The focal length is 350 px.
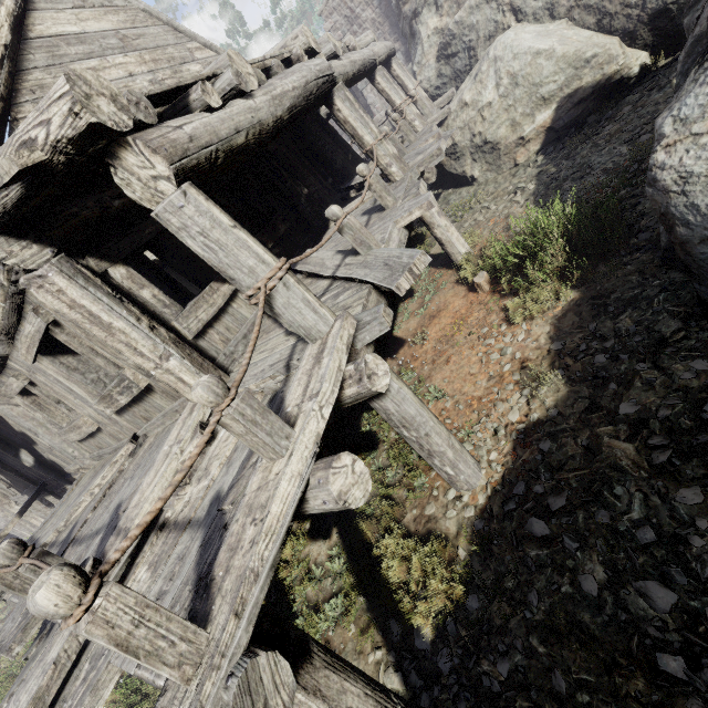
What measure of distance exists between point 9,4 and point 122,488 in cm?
661

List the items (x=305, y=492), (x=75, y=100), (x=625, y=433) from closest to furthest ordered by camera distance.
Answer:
(x=305, y=492)
(x=75, y=100)
(x=625, y=433)

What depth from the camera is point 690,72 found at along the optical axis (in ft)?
10.9

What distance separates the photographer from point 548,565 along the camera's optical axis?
124 inches

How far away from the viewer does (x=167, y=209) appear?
2.76 metres

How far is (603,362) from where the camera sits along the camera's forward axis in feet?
13.0

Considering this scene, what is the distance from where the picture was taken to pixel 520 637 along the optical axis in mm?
2957

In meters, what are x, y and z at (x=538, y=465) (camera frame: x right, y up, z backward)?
(1.96, -1.18, -3.77)

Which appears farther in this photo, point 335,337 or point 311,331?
point 311,331

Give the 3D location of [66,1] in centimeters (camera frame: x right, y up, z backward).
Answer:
(-448, 549, -552)

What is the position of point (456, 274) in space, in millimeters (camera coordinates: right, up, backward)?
(2131, 1647, -7371)

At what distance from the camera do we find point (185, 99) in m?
3.63

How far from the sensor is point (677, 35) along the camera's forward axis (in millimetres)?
6520

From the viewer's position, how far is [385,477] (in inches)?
205

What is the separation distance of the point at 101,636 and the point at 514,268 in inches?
245

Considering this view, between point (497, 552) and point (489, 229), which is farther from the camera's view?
point (489, 229)

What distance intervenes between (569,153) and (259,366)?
24.6 feet

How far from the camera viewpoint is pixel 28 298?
4070mm

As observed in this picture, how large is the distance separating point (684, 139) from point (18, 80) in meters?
7.65

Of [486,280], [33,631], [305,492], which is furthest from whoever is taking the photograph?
[486,280]

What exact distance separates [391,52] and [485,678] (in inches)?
528

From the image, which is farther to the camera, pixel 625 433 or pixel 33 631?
pixel 33 631

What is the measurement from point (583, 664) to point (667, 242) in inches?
171
